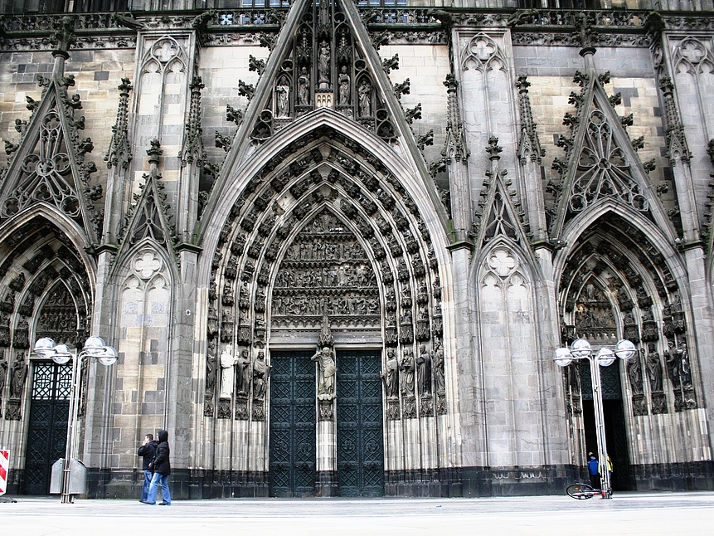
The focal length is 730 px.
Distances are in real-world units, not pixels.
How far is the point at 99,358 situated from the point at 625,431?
12.6m

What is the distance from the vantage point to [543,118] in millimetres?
19588

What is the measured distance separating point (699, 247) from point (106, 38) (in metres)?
16.3

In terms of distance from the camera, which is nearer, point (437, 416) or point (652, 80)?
point (437, 416)

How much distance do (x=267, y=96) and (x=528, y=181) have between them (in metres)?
6.91

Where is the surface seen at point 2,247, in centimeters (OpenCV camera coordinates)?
(-877, -50, 1786)

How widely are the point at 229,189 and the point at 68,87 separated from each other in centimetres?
578

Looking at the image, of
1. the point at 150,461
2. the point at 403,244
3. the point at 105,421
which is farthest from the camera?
the point at 403,244

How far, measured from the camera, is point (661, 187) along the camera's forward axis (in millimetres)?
18548

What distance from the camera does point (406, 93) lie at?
18889 mm

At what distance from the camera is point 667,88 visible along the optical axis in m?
19.1

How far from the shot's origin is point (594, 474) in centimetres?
1702

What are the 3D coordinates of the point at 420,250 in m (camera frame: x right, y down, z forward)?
(1.57, -0.44, 18.18)

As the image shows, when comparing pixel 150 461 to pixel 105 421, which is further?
pixel 105 421

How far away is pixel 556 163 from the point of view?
18652 millimetres

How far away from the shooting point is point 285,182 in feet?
62.3

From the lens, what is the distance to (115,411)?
15711 millimetres

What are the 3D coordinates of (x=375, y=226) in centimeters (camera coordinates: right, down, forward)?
(48, -107, 1908)

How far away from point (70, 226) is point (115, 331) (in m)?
3.15

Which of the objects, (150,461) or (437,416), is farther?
(437,416)

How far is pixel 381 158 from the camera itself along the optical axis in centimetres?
1836

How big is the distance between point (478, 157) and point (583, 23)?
5.22 meters

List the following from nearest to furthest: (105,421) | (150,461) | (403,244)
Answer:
(150,461) < (105,421) < (403,244)
